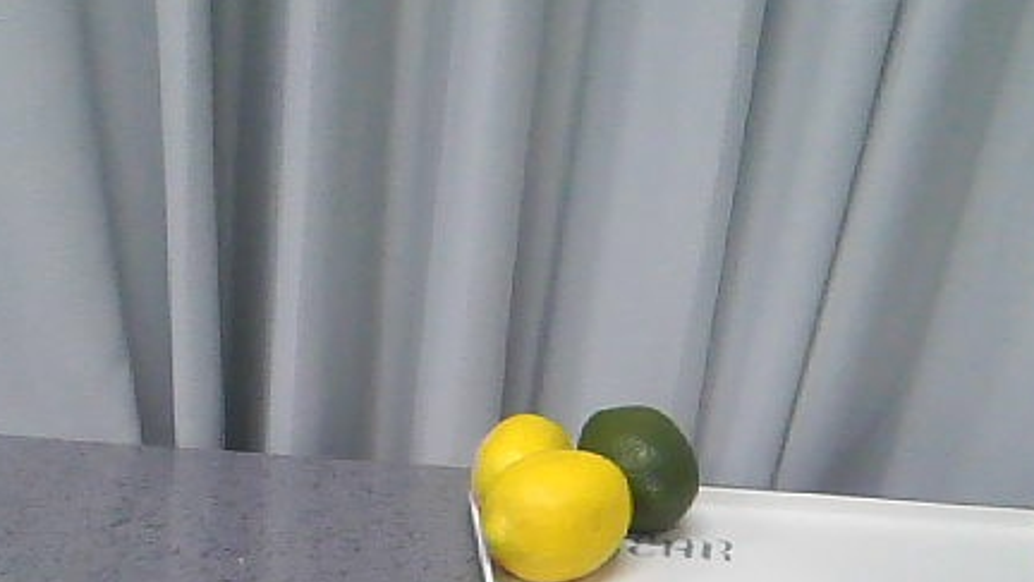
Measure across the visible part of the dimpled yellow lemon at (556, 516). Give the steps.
Physical span ≈ 7.3 cm
Edge pixels: (482, 516), (630, 516)
Apparent span = 630 − 482 = 148 px
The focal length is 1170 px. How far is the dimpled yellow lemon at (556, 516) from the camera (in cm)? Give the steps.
Distance from the camera = focal length × physical span ÷ apparent span = 1170 × 7.3 ÷ 148 = 57.7 cm
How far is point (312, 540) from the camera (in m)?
0.605
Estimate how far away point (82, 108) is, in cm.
66.9
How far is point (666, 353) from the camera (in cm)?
72.6
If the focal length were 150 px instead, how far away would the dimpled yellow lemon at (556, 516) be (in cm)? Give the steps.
Distance from the camera = focal length × physical span ÷ apparent span = 150 × 7.3 ÷ 148 = 7.4 cm
